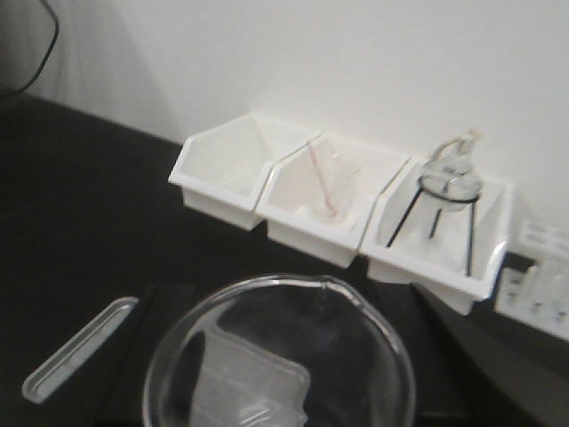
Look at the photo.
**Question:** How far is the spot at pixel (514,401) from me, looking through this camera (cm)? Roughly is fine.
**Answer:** 7cm.

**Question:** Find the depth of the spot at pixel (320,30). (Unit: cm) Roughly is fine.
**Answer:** 72cm.

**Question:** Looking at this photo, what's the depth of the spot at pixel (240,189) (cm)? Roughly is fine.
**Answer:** 78cm.

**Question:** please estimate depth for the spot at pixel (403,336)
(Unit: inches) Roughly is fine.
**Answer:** 4in.

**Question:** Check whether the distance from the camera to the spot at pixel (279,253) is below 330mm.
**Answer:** No.

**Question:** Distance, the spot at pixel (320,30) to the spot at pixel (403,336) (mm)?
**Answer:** 691mm.

